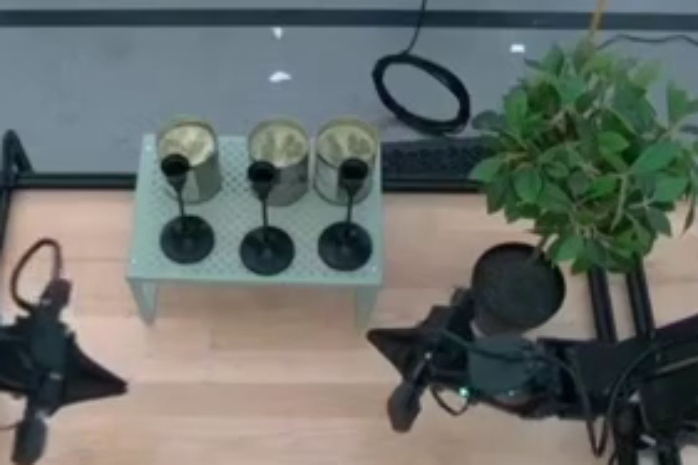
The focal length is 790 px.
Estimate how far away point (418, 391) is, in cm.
83.9
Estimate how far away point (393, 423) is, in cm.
85.3
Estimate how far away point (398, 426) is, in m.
0.85
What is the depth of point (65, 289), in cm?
78.1
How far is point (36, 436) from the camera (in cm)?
71.5
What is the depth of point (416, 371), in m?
0.87
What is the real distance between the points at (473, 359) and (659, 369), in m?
0.18
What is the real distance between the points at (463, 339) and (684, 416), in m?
0.28
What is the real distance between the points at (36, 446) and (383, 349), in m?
0.40
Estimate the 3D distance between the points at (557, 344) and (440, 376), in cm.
12.6
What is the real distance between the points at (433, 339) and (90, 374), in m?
0.35
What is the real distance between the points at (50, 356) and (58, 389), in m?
0.06
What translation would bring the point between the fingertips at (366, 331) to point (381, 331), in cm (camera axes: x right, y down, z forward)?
1.6, -0.1, -1.4
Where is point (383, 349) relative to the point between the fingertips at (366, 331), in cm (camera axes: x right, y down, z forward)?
1.8, 1.9, -2.1
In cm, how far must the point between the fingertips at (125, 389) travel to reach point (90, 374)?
3.9
